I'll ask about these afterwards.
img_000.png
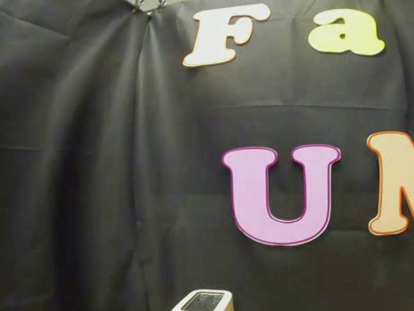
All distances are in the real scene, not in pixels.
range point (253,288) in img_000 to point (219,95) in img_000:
23.9 in
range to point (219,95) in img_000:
30.8 in
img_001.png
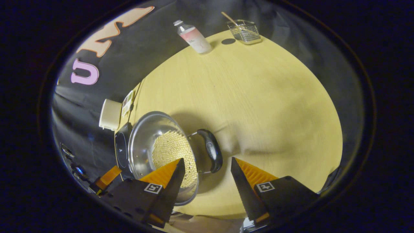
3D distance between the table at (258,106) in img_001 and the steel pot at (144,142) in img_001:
13.8 in
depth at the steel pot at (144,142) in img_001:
11.4 in
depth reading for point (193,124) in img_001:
10.4 in
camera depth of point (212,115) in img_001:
9.6 in
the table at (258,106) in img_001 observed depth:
7.8 in
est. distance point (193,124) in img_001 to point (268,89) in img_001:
8.2 in
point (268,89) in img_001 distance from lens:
7.6 in
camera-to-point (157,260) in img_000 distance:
29.1 in
